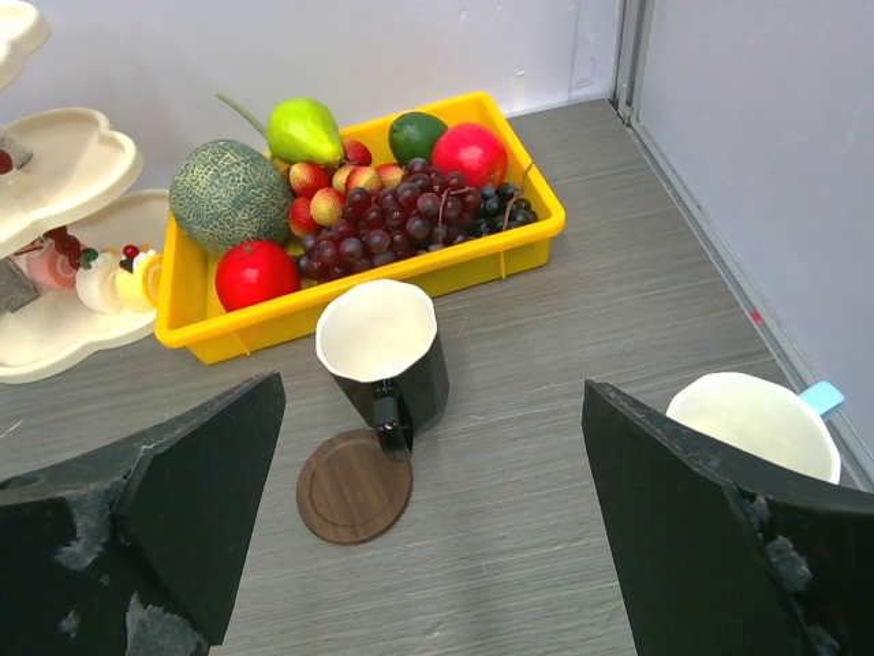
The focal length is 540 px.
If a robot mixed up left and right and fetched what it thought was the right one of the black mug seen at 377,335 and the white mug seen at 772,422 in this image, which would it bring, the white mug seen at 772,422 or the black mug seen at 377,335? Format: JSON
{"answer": "the black mug"}
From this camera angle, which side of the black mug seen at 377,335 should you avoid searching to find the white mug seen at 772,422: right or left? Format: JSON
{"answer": "left"}
